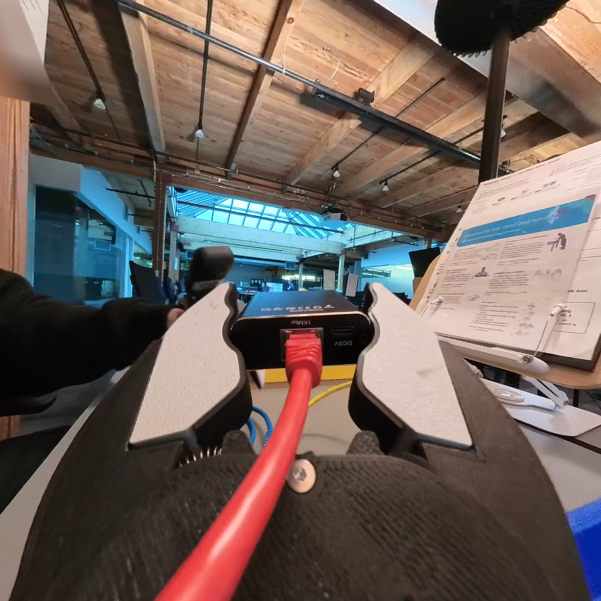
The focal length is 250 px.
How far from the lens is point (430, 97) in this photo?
3.14m

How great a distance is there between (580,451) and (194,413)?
1.537 ft

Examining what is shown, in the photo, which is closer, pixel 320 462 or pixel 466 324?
pixel 320 462

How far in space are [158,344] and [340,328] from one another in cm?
6.4

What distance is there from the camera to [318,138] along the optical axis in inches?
161.90

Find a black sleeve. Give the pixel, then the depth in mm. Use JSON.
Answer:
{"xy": [65, 341], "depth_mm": 332}

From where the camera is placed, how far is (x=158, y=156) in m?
4.42

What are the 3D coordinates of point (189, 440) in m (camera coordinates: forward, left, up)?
(0.061, 0.027, -0.034)

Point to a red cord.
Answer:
[292, 406]

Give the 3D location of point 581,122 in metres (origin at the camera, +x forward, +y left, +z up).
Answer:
(2.536, -2.822, 1.789)

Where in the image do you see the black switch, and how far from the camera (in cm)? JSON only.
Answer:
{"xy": [341, 348], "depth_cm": 9.7}

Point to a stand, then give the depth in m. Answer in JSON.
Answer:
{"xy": [501, 355], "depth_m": 0.355}

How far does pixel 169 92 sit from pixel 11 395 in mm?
4346

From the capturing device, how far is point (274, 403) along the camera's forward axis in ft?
1.26

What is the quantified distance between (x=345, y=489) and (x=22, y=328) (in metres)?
0.45

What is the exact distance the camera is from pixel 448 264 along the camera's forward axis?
0.55m

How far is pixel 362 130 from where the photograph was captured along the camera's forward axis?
3.82 metres

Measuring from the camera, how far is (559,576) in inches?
1.63

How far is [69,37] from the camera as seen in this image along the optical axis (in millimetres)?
2680

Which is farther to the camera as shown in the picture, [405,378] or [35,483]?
[35,483]
